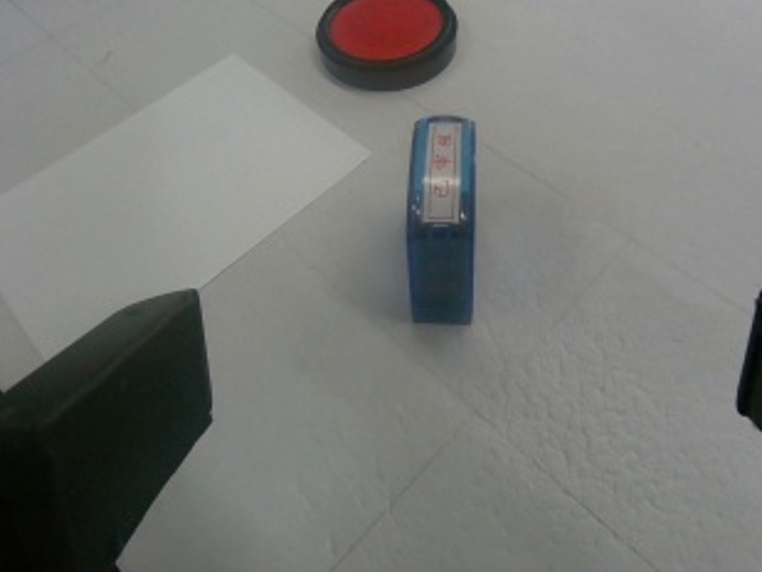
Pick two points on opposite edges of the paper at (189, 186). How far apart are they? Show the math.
True span ~ 14.7 cm
Opposite edges: (5, 299), (312, 112)
Span in the image = sqrt((312 - 5)**2 + (299 - 112)**2) = 359 px
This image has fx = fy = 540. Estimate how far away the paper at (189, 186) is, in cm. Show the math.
Distance from the camera = focal length * true span / span in the image = 540 * 14.7 / 359 = 22.1 cm
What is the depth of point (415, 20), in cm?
26.2
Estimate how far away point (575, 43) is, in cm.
26.7
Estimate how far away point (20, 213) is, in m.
0.229
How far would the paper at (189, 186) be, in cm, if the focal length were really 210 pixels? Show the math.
Distance from the camera = focal length * true span / span in the image = 210 * 14.7 / 359 = 8.6 cm
